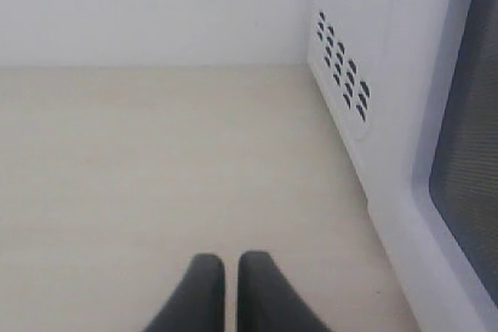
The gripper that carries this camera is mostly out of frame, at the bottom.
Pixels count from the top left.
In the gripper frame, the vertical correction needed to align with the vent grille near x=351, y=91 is 4 cm down.
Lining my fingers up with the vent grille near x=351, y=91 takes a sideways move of 9 cm to the right.
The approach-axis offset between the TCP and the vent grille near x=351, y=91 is 35 cm.
